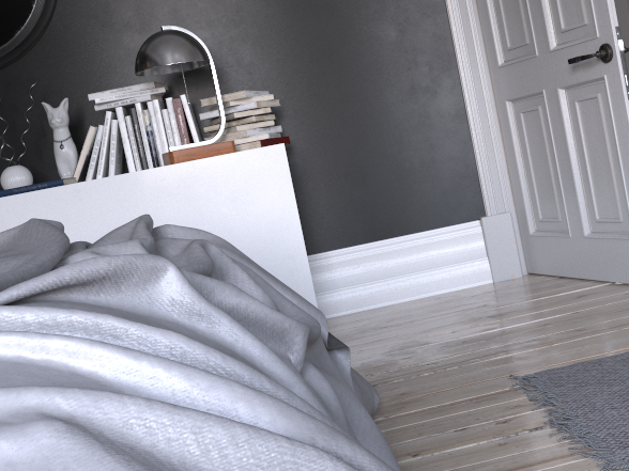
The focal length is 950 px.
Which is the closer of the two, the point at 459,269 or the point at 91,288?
the point at 91,288

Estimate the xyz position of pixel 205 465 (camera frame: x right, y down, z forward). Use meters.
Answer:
(-0.11, 0.24, 1.01)

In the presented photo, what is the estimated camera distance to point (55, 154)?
4352 mm

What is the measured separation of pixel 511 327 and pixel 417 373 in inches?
23.3

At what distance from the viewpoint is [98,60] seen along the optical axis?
15.2 feet

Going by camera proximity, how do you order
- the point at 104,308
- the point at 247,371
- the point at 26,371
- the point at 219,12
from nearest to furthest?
1. the point at 26,371
2. the point at 247,371
3. the point at 104,308
4. the point at 219,12

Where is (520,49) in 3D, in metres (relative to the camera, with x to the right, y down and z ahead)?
(0.98, -0.89, 4.43)

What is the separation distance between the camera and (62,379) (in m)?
1.08

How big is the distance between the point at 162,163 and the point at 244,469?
3.45 meters

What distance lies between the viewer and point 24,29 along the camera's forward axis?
4.59m

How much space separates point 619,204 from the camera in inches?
155

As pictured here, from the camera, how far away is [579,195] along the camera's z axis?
4196 mm

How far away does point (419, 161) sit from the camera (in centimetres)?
474

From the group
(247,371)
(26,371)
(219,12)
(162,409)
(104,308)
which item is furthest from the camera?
(219,12)

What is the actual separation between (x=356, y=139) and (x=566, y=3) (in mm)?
1255

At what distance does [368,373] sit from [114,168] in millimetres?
1644

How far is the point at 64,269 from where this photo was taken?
1.52 meters

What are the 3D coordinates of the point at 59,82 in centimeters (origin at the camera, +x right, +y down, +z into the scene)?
(-121, -73, 465)

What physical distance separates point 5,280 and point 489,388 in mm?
1720

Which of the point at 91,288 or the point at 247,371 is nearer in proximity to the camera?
the point at 247,371

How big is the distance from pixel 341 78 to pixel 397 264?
3.18 ft

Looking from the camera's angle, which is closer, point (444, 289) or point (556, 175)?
point (556, 175)

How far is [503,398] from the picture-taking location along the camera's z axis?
275cm
